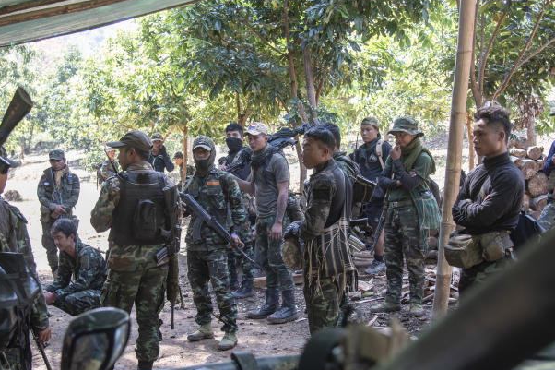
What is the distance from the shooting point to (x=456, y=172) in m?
4.37

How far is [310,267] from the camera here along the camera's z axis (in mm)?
4823

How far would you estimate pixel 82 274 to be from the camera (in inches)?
211

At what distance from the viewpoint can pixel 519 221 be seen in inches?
161

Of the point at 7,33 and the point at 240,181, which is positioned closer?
the point at 7,33

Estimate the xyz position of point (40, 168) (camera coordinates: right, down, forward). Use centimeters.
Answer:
(-1683, -118, 3946)

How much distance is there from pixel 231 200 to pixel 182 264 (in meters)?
4.32

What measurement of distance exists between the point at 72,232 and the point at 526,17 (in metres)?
7.89

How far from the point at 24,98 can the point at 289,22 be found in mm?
7099

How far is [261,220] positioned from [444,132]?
3110cm

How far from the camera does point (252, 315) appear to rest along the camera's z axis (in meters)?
7.31

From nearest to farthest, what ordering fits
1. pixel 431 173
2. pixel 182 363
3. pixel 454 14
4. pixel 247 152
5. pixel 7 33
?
pixel 7 33 < pixel 182 363 < pixel 431 173 < pixel 247 152 < pixel 454 14

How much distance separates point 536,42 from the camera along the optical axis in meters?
9.43

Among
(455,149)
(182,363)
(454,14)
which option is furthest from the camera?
(454,14)

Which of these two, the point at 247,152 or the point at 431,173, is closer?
the point at 431,173

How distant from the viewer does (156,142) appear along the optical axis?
1040cm

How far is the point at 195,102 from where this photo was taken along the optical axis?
54.4ft

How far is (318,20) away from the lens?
846 cm

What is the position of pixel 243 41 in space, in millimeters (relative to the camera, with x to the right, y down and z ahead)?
(-599, -2519, 10030)

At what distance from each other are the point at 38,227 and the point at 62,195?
13143 mm

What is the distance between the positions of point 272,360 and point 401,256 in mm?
5492

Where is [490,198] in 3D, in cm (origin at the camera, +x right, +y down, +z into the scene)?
(142, 9, 389)
